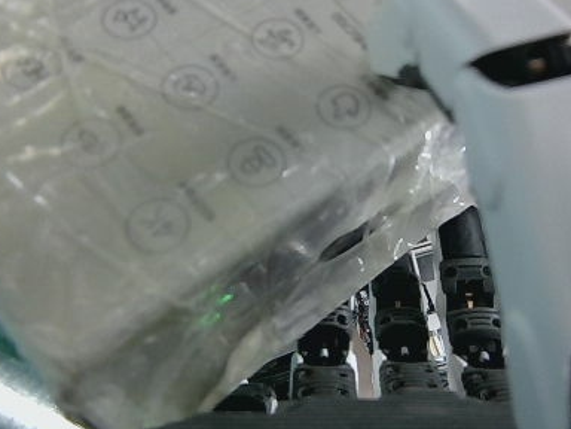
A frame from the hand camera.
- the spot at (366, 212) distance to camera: 12.2cm
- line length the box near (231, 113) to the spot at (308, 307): 4.9cm
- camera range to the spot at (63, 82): 11.9cm
